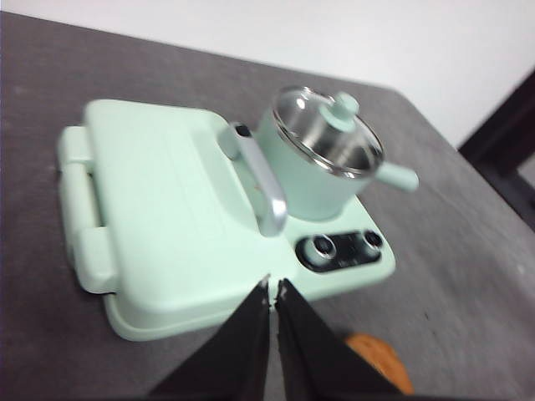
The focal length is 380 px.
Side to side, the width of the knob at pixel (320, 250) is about 4 cm.
